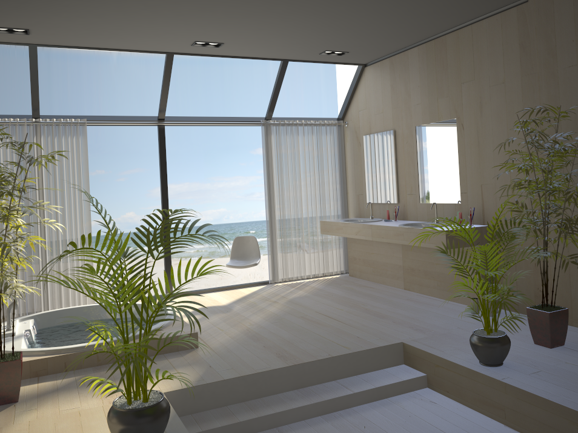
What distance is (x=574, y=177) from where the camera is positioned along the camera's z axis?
4215 millimetres

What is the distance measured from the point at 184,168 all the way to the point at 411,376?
13609 mm

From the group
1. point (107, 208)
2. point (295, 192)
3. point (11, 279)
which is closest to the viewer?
point (11, 279)

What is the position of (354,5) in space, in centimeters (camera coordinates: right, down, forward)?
(55, -179, 443)

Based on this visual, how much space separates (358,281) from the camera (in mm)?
6801

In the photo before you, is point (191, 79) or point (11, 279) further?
point (191, 79)

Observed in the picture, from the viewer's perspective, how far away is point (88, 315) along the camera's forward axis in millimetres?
5449

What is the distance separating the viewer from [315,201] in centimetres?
709

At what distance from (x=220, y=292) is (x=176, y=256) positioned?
10.4 meters

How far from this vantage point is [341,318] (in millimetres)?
5042

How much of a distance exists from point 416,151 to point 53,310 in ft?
13.5

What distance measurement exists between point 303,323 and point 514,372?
1.98 metres

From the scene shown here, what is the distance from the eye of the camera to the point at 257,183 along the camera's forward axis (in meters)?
17.1

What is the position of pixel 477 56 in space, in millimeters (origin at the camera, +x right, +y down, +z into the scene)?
(1802, -1530, 5018)

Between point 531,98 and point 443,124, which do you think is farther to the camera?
point 443,124

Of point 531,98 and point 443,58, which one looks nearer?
point 531,98

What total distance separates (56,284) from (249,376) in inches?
123

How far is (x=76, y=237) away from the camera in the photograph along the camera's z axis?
5.87 m

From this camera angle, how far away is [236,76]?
16851 millimetres

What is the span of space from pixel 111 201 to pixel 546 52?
1381 cm

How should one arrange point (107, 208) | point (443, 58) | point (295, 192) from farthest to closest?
point (107, 208)
point (295, 192)
point (443, 58)

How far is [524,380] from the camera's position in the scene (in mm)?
3310

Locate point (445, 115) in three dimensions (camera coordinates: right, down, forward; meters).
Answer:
(1.62, -1.04, 5.50)
